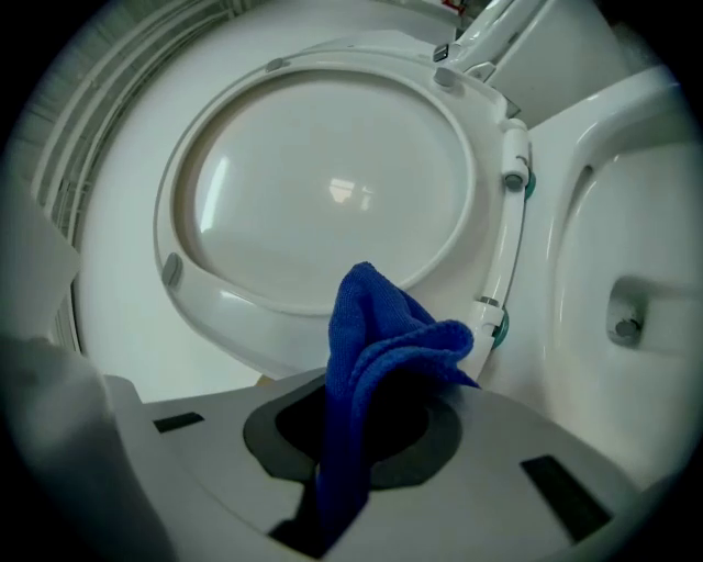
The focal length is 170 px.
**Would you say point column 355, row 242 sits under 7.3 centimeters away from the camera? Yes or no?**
no

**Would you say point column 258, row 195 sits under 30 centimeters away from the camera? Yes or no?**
yes

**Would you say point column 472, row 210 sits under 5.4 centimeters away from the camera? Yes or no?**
no

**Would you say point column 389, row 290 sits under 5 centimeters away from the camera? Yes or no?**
no

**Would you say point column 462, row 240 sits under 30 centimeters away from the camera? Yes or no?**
yes

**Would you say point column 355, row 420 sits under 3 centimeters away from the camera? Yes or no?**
no

